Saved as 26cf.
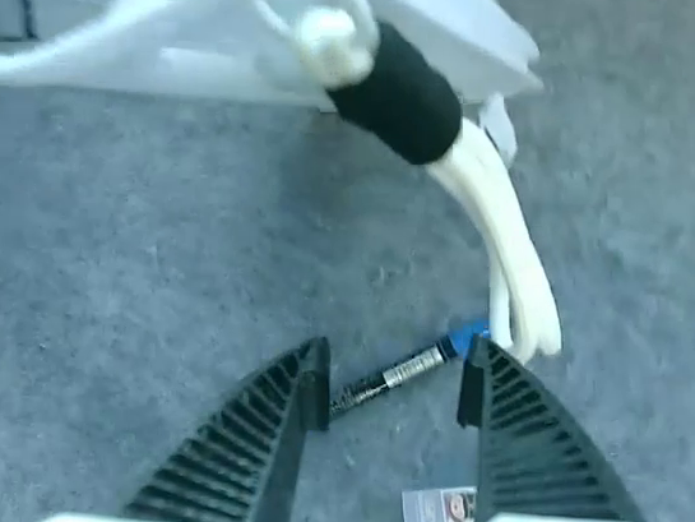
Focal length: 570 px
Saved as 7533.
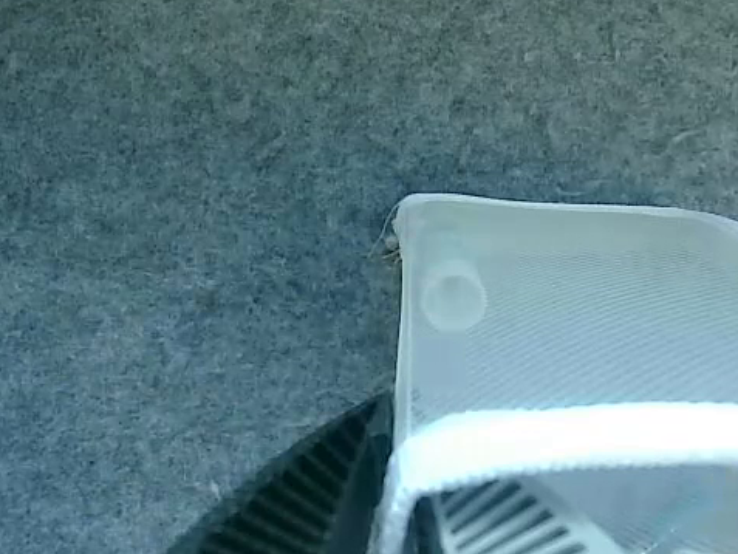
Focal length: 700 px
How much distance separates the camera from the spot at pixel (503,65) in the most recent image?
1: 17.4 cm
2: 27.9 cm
2
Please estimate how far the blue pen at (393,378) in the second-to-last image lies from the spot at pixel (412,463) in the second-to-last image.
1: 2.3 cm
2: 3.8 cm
2
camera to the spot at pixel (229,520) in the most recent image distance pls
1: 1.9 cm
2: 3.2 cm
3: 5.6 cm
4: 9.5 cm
4
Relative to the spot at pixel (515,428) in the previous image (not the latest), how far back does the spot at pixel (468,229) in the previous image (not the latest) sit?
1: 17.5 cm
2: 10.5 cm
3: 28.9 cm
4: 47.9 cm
1
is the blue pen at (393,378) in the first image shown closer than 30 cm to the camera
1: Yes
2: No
1
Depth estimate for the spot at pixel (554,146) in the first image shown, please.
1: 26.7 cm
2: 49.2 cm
1
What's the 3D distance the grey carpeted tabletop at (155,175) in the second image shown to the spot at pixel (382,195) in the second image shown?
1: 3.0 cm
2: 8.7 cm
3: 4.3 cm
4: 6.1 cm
2
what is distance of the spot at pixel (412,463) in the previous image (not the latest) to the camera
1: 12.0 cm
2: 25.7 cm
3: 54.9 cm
2
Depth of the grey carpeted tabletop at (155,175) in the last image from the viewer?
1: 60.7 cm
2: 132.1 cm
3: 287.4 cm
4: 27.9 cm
4
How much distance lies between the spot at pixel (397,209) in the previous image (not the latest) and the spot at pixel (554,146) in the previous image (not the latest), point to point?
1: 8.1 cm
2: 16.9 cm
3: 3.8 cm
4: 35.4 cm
1
